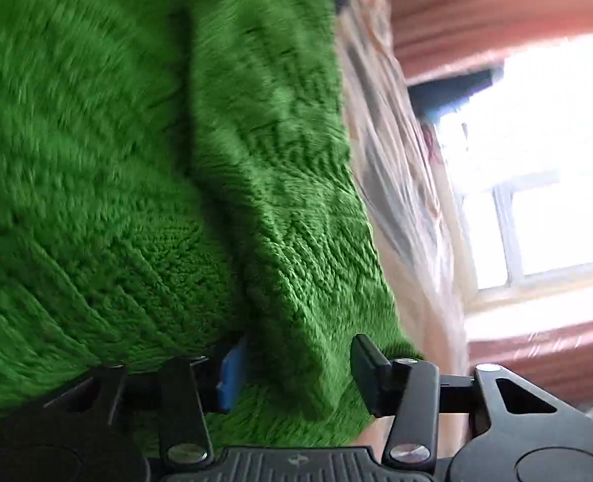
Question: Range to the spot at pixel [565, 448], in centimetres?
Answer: I'd say 4.6 centimetres.

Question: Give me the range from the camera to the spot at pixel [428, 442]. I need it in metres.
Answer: Somewhere near 0.059 metres.

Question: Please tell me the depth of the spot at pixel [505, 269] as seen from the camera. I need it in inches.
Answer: Around 74.0 inches.

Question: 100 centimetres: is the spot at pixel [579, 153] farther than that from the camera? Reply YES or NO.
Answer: YES

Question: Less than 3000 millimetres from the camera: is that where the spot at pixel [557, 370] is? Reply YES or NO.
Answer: YES

